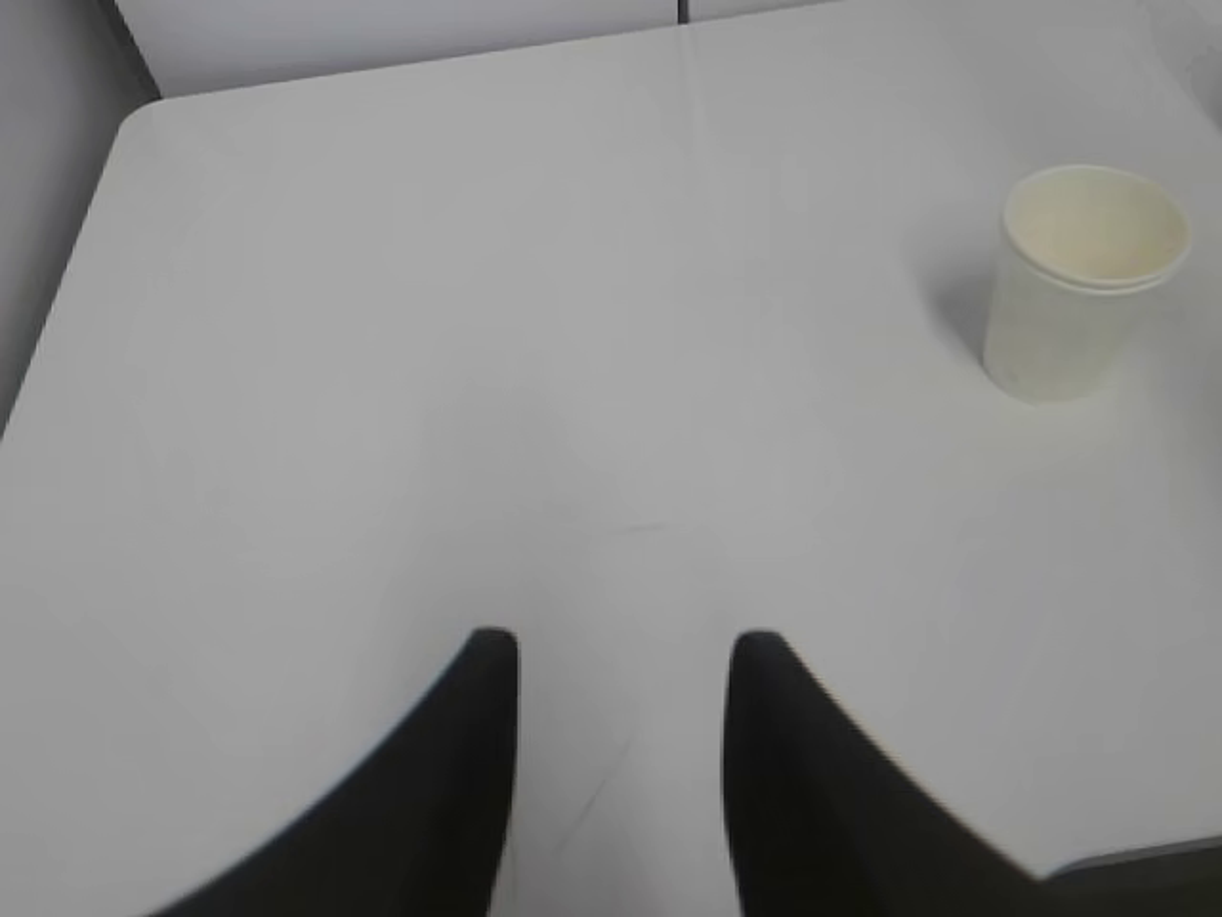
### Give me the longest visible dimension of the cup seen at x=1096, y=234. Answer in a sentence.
In real life, the cup seen at x=1096, y=234 is about 10.0 centimeters long.

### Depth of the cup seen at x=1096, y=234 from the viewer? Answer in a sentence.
The cup seen at x=1096, y=234 appears at a camera distance of 41.3 centimeters.

